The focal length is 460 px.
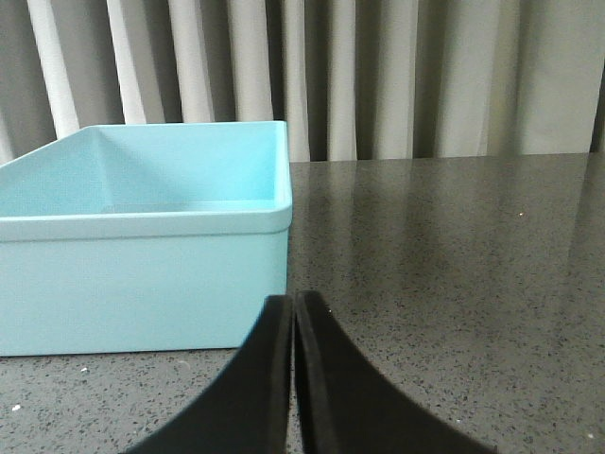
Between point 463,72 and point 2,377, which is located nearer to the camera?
point 2,377

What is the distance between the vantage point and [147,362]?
0.995ft

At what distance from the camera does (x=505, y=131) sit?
79.4 centimetres

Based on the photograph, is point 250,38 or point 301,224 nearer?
point 301,224

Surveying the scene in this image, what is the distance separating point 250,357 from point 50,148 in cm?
45.6

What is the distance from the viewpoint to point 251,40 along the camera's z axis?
27.96 inches

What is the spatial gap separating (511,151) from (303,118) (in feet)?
1.203

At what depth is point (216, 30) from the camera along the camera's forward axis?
0.732 m

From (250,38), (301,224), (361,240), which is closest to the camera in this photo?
(361,240)

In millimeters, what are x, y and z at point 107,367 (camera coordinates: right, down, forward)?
(-125, 103, 299)

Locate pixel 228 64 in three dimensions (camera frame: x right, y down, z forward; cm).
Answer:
(-12.3, -23.2, 76.5)

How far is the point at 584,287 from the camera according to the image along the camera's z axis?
37.9cm

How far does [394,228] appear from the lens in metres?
0.504

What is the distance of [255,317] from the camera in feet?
0.974

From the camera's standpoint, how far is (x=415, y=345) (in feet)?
1.029

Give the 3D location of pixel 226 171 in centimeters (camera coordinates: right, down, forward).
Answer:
(-9.6, -4.3, 57.8)

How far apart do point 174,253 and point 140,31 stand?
551 millimetres

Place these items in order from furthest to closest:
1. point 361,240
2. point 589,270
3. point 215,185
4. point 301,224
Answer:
1. point 215,185
2. point 301,224
3. point 361,240
4. point 589,270

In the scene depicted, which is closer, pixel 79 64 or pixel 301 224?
pixel 301 224

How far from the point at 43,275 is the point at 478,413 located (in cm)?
26.3

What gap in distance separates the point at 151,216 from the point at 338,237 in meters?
0.251

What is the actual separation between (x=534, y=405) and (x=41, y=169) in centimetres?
44.2

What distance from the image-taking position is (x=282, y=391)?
7.5cm
